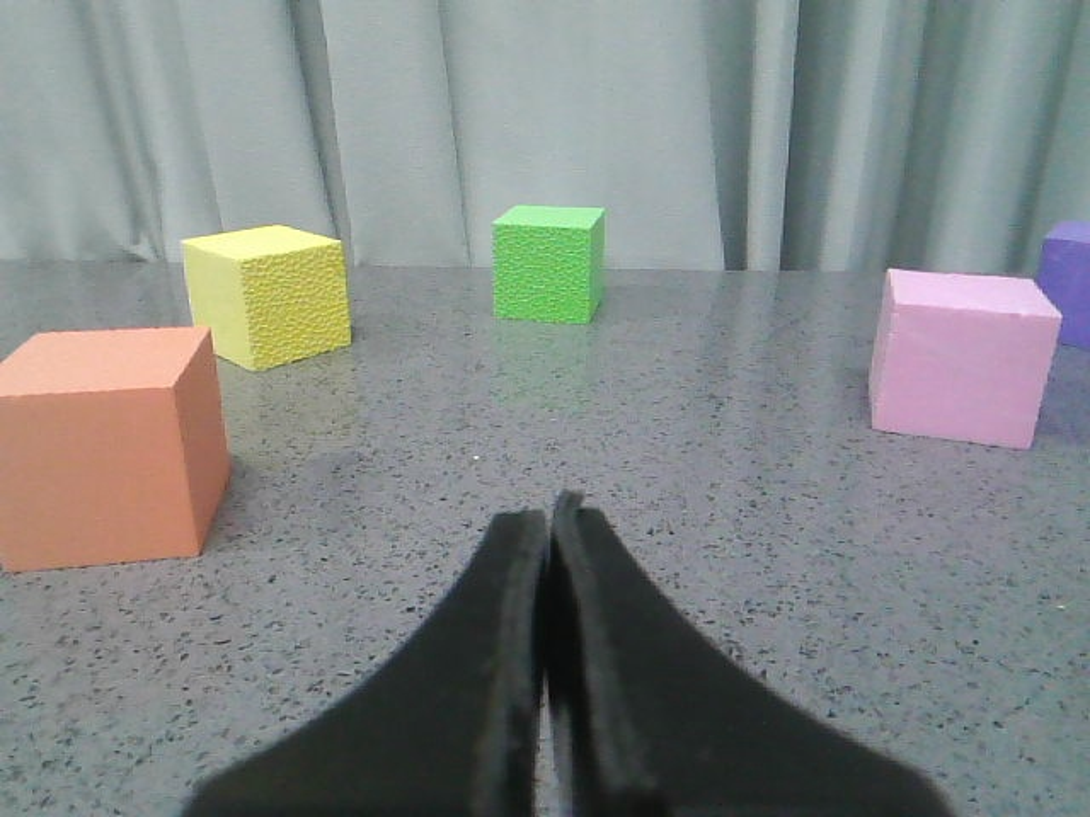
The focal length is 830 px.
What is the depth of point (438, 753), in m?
0.062
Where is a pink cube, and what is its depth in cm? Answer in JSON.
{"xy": [963, 356], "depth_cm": 35.1}
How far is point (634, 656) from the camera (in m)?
0.078
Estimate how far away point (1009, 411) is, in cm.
35.3
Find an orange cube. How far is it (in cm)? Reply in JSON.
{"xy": [108, 446], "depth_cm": 26.2}
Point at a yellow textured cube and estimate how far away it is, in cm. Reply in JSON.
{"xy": [269, 295], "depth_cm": 43.0}
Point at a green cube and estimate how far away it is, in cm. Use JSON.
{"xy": [549, 262], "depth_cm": 50.3}
